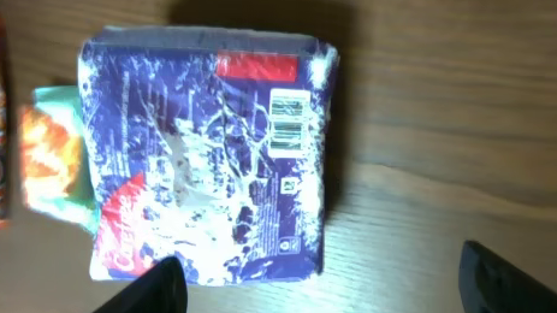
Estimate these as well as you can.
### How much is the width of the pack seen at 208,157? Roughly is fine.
Close to 112 mm.

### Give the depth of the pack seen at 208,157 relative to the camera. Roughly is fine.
It's 187 mm away.

